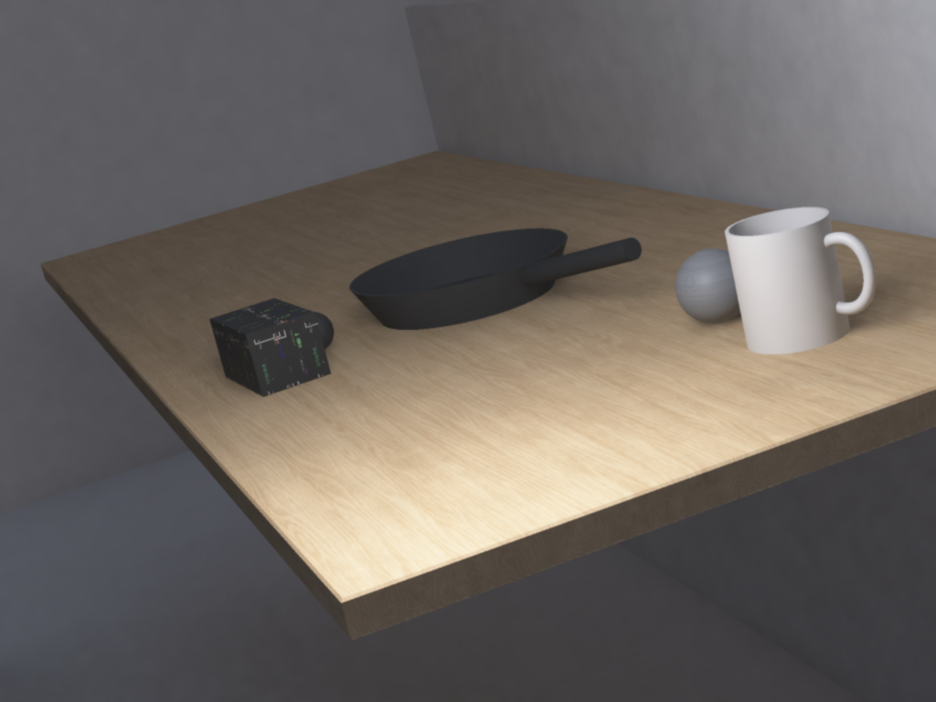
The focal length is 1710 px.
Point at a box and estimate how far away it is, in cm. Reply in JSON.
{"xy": [271, 346], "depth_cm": 163.9}
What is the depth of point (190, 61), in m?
3.749
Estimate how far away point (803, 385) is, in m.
1.301
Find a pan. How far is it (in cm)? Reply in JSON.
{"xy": [474, 266], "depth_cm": 192.6}
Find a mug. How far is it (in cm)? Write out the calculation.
Location: (793, 280)
Opposite edges: (737, 291), (873, 264)
Size in pixels = √((873 - 737)² + (291 - 264)²) = 139 px
Actual size ≈ 11.1 cm
Depth = focal length · actual size / size in pixels = 1710 · 11.1 / 139 = 136.6 cm
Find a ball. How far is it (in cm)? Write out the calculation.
Location: (707, 287)
Opposite edges: (698, 251), (712, 323)
Size in pixels = √((712 - 698)² + (323 - 251)²) = 73 px
Actual size ≈ 6.4 cm
Depth = focal length · actual size / size in pixels = 1710 · 6.4 / 73 = 149.9 cm
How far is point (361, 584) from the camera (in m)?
1.119
